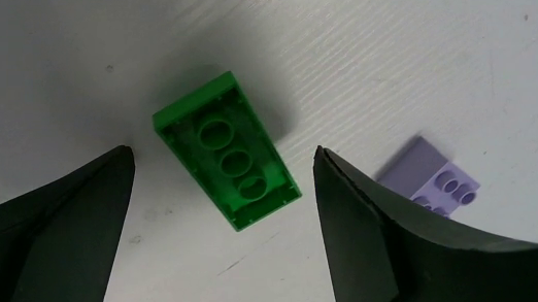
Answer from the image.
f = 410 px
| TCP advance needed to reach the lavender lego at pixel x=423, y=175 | 0.009 m |
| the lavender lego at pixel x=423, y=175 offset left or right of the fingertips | right by 0.088 m |
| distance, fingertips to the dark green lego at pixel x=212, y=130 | 0.011 m |
